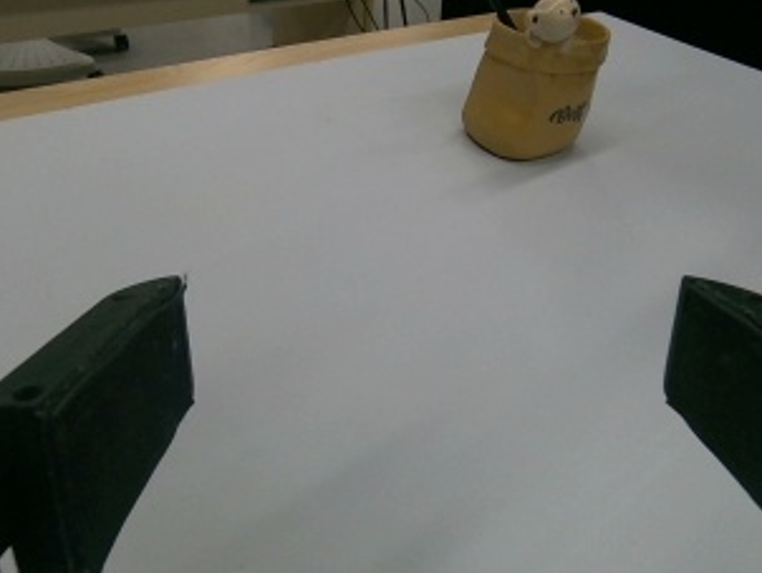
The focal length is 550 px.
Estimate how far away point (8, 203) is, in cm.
29.0
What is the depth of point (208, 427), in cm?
19.9
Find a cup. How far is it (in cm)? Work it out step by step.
Location: (533, 92)
Edges: (480, 65), (588, 101)
Apparent size = sqrt((588 - 480)^2 + (101 - 65)^2) = 114 px
Real size ≈ 7.2 cm
Depth = focal length * real size / apparent size = 550 * 7.2 / 114 = 34.7 cm
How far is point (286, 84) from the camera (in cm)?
43.2
